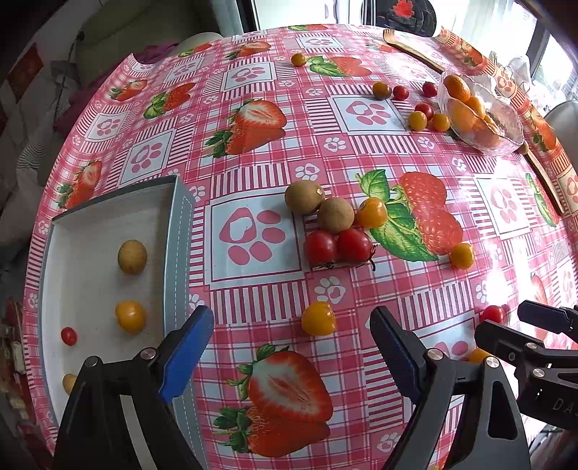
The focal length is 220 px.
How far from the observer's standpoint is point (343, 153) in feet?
0.58

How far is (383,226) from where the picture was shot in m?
0.15

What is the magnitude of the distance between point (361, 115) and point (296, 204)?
0.14 metres

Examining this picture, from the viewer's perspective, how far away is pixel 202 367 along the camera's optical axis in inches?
5.16

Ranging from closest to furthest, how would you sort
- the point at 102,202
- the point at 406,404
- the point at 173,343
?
the point at 173,343, the point at 406,404, the point at 102,202

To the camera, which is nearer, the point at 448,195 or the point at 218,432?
the point at 218,432

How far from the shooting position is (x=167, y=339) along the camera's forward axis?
76 mm

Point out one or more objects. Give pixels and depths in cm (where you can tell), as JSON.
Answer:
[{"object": "yellow tomato", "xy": [372, 212], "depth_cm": 13.9}, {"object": "longan", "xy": [132, 256], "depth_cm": 13.6}, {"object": "small red tomato", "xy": [69, 335]}, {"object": "white tray", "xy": [173, 231], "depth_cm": 13.1}]

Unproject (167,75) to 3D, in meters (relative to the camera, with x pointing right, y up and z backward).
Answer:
(-0.239, 0.331, -0.283)

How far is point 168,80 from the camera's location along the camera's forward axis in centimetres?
27.3

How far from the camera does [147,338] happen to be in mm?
135

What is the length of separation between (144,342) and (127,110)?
0.38 meters

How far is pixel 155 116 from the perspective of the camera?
0.23 meters

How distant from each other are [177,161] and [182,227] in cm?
9.3

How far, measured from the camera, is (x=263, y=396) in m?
0.12

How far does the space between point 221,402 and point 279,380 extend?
0.05 metres

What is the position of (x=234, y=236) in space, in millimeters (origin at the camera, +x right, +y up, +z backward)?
(-41, 8, -158)

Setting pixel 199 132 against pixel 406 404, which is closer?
pixel 406 404
